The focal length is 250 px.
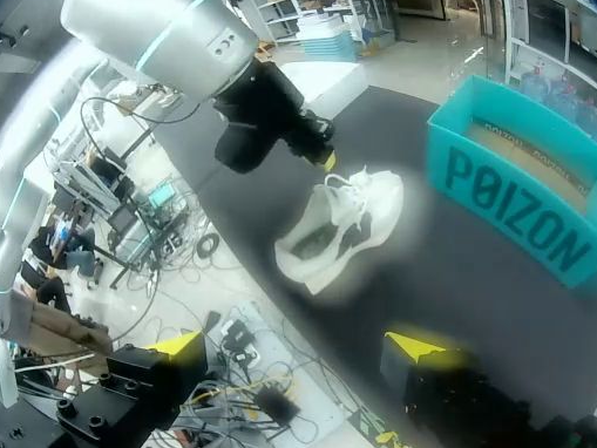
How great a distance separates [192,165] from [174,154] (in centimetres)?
25.5

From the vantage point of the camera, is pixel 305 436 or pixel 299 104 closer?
pixel 299 104

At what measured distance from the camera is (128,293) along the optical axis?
1.812m

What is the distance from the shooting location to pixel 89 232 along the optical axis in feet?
7.038

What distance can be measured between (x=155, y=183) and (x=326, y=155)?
3.026 metres

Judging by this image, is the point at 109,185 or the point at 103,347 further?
the point at 109,185

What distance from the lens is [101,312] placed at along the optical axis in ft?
6.167

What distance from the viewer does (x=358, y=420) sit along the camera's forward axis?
82.0 cm

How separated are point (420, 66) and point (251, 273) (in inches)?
117.51

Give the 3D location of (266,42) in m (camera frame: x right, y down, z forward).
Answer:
(-0.661, -3.931, 4.256)

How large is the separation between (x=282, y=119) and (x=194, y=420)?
1100mm

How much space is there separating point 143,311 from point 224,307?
0.869 meters

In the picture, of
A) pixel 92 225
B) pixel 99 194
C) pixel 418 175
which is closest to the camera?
pixel 418 175

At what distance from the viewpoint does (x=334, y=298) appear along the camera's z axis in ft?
1.375

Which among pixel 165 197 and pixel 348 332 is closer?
pixel 348 332

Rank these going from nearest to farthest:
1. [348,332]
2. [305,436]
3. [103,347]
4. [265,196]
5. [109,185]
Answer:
[348,332], [265,196], [305,436], [103,347], [109,185]

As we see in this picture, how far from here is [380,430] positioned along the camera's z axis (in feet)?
2.492

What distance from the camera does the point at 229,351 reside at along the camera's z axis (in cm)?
105.8

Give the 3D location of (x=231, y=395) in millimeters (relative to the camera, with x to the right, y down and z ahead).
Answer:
(-309, 777, 901)

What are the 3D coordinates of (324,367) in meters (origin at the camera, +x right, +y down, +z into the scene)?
(0.118, 0.641, 0.972)

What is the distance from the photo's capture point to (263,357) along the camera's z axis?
101.7 cm

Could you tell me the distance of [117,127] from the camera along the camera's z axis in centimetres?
355.3

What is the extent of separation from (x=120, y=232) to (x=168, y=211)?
0.488 metres
